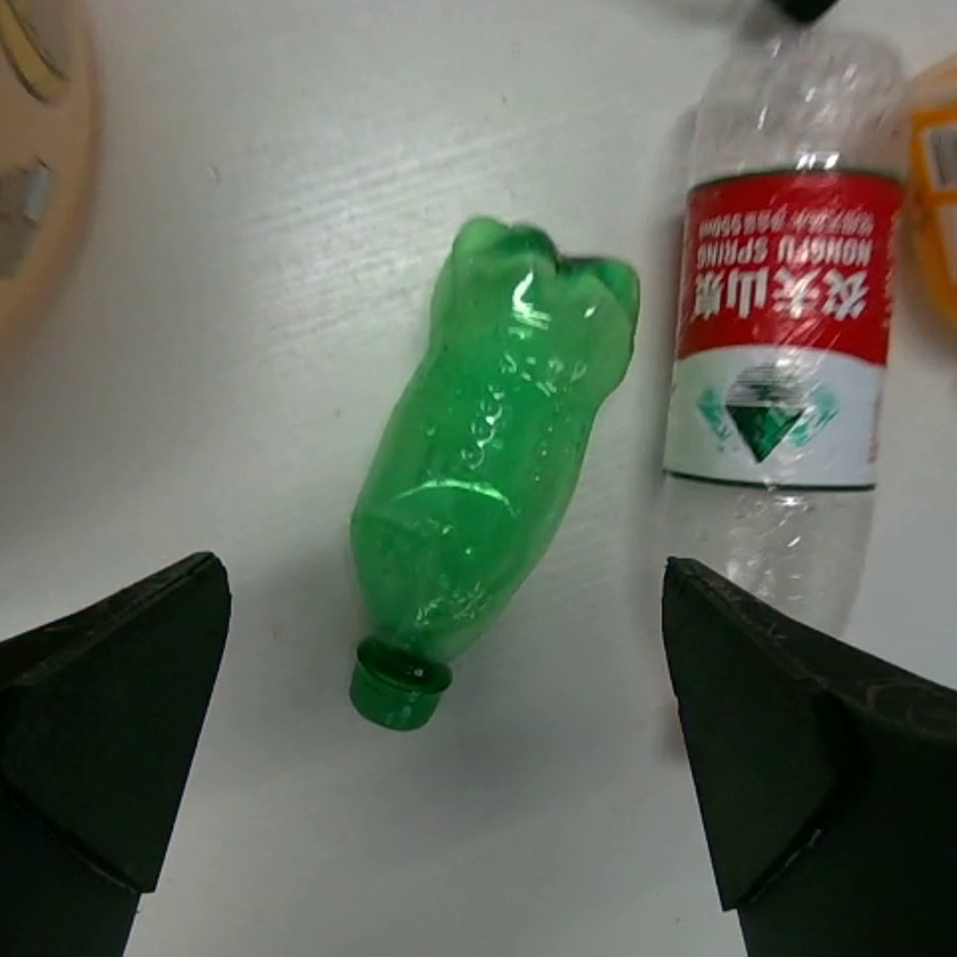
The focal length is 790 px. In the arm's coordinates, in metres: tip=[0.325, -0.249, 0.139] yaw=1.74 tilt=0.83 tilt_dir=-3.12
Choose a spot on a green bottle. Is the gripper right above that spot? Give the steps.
Green bottle: pixel (477, 463)
Where the gripper would land: (412, 527)
Offset right in the picture ~ 0.017 m
Offset up in the picture ~ 0.018 m
Picture right, in the arm's axes = (cos(yaw), sin(yaw)) = (cos(1.74), sin(1.74)) = (-0.168, 0.986)
Picture up, in the arm's axes = (-sin(yaw), cos(yaw)) = (-0.986, -0.168)
Move = offset right * picture right + offset up * picture up = 0.017 * (-0.168, 0.986) + 0.018 * (-0.986, -0.168) = (-0.021, 0.014) m
Goal = tip + move = (0.325, -0.249) + (-0.021, 0.014) = (0.304, -0.235) m
Length of the move = sqrt((-0.021)**2 + 0.014**2) = 0.025 m
Lined up (within 0.02 m)? 0.025 >= 0.02, so no
